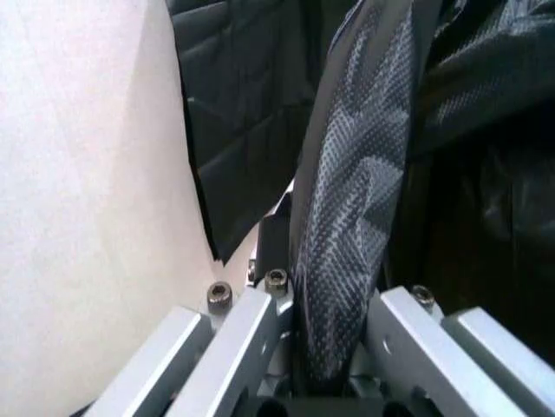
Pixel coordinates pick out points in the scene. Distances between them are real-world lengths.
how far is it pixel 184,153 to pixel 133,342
24.5 cm
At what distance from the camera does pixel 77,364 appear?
40.4 cm
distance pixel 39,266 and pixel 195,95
24.9 cm
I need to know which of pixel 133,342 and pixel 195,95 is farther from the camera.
pixel 133,342
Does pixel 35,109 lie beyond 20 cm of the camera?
yes
